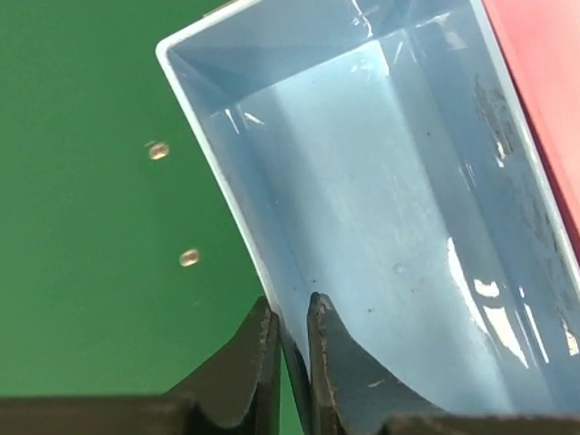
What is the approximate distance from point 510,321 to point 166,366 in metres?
0.147

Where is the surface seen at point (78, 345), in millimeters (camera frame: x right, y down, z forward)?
(-96, 58, 234)

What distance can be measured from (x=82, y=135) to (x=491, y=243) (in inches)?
7.48

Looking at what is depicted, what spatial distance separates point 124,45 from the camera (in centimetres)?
25.8

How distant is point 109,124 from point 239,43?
11.9 cm

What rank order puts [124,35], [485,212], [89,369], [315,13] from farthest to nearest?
1. [124,35]
2. [89,369]
3. [485,212]
4. [315,13]

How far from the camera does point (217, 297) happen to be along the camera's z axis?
0.237 metres

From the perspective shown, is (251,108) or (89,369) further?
(89,369)

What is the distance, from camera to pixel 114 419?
0.033 metres

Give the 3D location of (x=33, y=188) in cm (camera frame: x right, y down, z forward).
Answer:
(-12.1, -1.3, 24.6)

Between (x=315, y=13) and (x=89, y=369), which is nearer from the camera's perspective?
(x=315, y=13)

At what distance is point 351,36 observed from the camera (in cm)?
18.2

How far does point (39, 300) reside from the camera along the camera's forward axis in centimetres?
23.7

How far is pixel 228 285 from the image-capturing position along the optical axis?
0.779 feet

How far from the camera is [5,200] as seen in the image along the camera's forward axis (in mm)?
245

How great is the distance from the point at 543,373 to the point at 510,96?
10.2cm

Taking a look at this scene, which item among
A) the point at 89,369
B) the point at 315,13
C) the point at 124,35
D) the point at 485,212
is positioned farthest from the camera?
the point at 124,35

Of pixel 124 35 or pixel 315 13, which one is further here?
pixel 124 35

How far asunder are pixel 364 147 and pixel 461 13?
2.32 inches

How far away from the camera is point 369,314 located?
194mm

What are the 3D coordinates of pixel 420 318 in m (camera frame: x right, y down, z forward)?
(0.049, 0.038, 0.193)

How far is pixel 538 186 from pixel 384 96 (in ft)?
0.241

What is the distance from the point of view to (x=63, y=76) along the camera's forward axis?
255 millimetres
